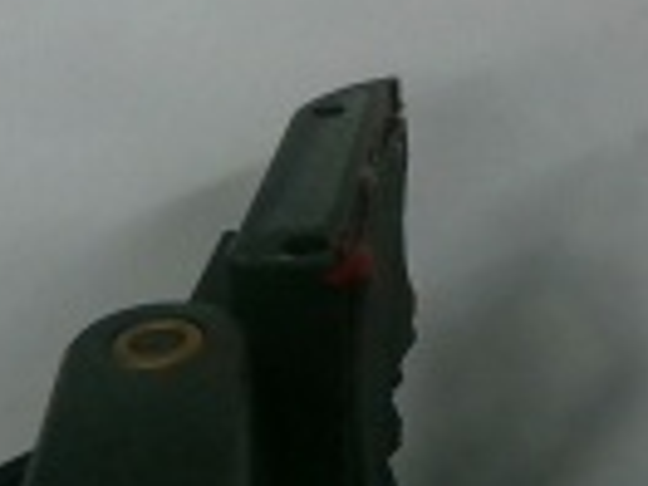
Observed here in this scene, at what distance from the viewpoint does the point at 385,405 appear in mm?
88

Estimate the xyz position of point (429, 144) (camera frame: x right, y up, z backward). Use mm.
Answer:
(13, 12, -130)

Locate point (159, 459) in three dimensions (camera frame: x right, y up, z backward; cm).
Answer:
(-0.9, -1.2, -6.4)

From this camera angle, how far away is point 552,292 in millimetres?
122

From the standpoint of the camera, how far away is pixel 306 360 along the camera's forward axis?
77 mm

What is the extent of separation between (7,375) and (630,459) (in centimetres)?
7.0

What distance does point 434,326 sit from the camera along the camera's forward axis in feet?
0.404

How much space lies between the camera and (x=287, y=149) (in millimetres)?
91

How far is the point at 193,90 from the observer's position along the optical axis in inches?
5.33

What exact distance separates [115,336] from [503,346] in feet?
0.192

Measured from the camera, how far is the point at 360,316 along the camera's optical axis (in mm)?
77

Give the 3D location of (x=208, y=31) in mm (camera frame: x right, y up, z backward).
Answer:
(-14, 27, -137)

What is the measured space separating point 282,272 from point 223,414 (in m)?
0.012

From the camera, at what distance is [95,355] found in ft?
0.238

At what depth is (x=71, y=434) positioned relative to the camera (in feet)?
0.217
